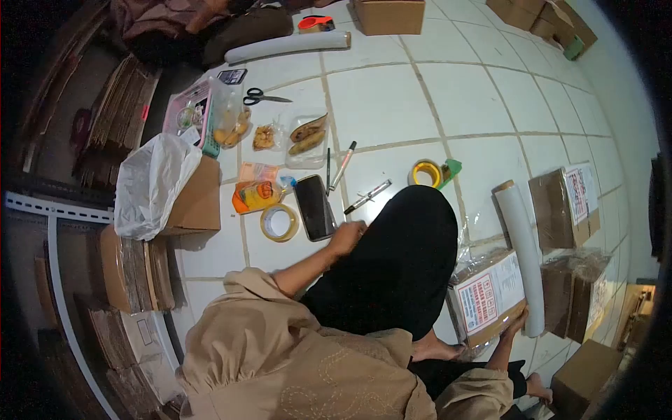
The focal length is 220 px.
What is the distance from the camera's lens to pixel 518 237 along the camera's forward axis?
1.401 ft

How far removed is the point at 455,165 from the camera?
474 millimetres

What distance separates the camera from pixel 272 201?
1.811ft

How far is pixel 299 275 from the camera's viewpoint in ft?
1.278

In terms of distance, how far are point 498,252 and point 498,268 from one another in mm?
63

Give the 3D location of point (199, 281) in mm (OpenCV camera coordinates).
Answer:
(-467, 247, 591)

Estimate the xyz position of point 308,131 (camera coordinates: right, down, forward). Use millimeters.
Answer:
(-78, -211, 562)

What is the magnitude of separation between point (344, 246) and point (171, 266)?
691 millimetres

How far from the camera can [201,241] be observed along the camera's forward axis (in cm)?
61.2

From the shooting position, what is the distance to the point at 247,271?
0.339m

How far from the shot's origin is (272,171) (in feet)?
1.948

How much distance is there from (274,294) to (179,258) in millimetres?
555

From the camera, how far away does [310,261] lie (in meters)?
0.410

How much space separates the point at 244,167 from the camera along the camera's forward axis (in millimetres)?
616

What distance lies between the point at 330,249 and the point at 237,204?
0.326 meters

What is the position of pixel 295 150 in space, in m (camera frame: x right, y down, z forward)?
(-0.115, -0.161, 0.579)

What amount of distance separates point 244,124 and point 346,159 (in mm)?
354

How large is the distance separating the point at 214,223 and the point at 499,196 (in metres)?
0.818
